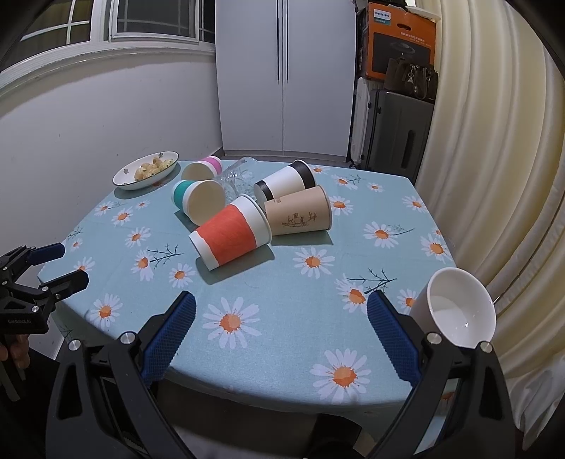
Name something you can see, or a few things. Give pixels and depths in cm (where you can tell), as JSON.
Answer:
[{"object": "brown cup", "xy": [300, 214], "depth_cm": 29.4}, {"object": "black-banded cup", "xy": [286, 181], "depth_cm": 34.8}, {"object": "clear glass", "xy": [238, 177]}, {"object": "pink-banded cup", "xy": [203, 168], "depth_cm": 38.4}, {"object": "green-banded cup", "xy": [200, 201], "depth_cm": 32.0}, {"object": "orange-banded cup", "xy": [231, 236], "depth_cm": 25.7}]

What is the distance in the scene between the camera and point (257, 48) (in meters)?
1.106

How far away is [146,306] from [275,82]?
157.7cm

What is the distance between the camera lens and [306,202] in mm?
296

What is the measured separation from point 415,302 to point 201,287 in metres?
0.254

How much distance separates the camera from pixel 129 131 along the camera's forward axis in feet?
2.376

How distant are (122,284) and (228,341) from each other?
18.8 centimetres

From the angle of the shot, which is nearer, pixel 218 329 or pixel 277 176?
pixel 218 329

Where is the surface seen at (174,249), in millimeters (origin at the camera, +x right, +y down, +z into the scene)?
(-163, 24, 309)

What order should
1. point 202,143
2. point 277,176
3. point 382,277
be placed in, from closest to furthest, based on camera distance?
point 382,277 → point 277,176 → point 202,143

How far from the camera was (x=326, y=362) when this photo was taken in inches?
7.32

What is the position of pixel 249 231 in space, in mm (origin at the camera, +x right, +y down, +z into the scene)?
(-37, -3, 264)

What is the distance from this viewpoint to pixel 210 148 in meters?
1.536

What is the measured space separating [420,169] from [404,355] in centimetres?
123.4

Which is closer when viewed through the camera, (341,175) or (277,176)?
(277,176)

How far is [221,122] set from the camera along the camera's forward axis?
153.0 centimetres

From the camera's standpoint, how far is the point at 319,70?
116.3 cm

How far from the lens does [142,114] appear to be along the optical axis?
767mm
